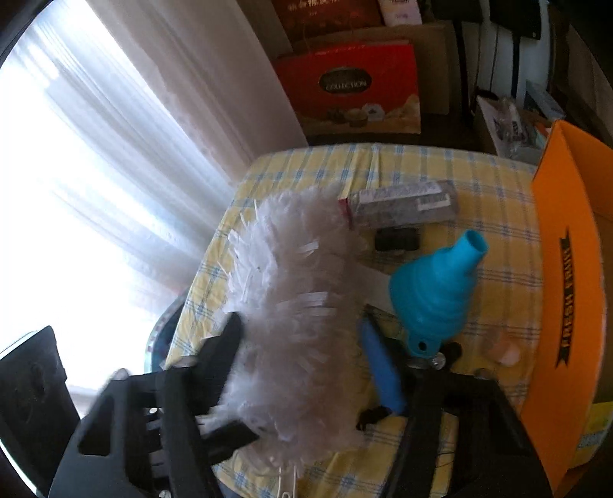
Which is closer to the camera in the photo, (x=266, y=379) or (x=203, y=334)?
(x=266, y=379)

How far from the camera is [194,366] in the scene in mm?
71

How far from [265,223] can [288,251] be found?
2.7 centimetres

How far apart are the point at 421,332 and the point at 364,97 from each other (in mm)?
501

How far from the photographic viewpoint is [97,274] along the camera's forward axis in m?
0.305

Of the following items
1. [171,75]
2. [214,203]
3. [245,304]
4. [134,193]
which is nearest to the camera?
[245,304]

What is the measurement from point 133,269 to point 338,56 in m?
0.587

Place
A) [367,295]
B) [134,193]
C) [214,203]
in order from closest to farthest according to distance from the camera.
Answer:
[367,295], [134,193], [214,203]

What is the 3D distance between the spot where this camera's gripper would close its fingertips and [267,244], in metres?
0.049

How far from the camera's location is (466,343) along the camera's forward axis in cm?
13.5

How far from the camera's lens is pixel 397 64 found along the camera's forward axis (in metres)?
0.325

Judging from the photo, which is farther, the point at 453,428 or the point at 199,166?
the point at 199,166

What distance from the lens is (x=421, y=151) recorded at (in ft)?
0.737

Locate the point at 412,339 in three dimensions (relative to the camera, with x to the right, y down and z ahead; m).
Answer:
(0.073, 0.055, 0.134)

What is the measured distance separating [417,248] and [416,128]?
17.99 inches

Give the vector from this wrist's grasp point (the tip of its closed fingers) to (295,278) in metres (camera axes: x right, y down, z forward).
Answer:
(-0.004, -0.023, 0.003)

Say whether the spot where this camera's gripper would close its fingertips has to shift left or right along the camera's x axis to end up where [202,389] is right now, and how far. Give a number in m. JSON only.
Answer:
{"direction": "left", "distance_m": 0.034}

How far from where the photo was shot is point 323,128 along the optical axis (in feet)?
1.775

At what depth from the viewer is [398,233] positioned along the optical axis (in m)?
0.169

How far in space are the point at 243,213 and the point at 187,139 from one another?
0.453 ft

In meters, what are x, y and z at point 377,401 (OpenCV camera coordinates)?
(0.056, 0.107, 0.141)

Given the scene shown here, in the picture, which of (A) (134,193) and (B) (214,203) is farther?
(B) (214,203)

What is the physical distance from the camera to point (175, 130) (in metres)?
0.254

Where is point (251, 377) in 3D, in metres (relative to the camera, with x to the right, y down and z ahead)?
(-0.024, 0.060, 0.103)

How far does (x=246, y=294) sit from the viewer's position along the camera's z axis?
132 mm

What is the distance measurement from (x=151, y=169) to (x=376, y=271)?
1.138 feet

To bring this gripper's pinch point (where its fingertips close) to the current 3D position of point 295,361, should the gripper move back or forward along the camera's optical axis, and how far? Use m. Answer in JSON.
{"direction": "back", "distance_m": 0.020}
